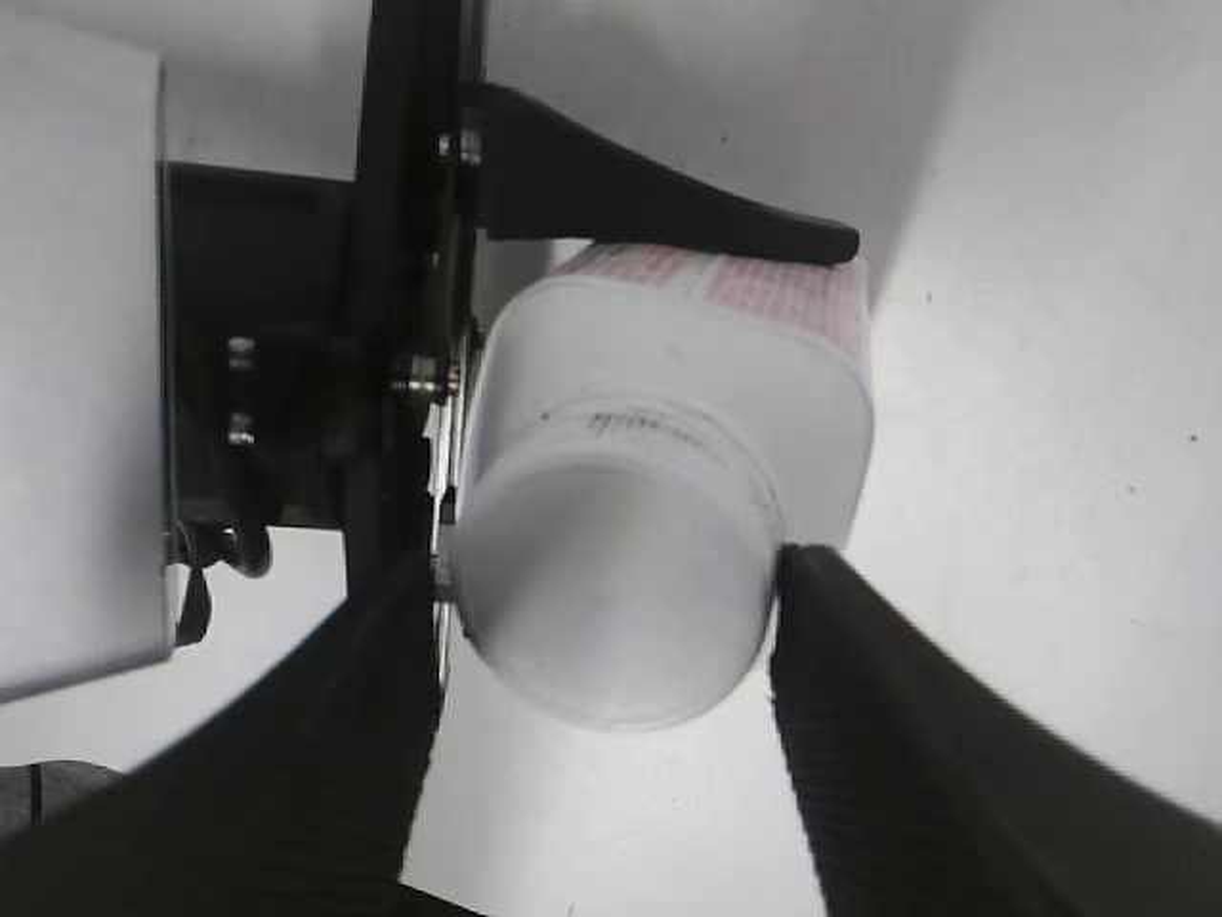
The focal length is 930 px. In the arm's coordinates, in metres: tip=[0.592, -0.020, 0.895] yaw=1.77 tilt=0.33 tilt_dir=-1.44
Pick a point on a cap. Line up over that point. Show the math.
Cap: pixel (611, 595)
Where the gripper would land: (606, 619)
Offset right in the image: about 0.003 m
Offset up in the image: about 0.010 m
Image right, in the arm's axes = (cos(yaw), sin(yaw)) = (cos(1.77), sin(1.77)) = (-0.198, 0.980)
Image up, in the arm's axes = (-sin(yaw), cos(yaw)) = (-0.980, -0.198)
Move = offset right * image right + offset up * image up = 0.003 * (-0.198, 0.980) + 0.010 * (-0.980, -0.198) = (-0.010, 0.001) m
Goal = tip + move = (0.592, -0.020) + (-0.010, 0.001) = (0.582, -0.019) m
Distance to move = sqrt((-0.010)^2 + 0.001^2) = 0.010 m
Lined up before moving (within 0.02 m)? 0.010 < 0.02, so yes
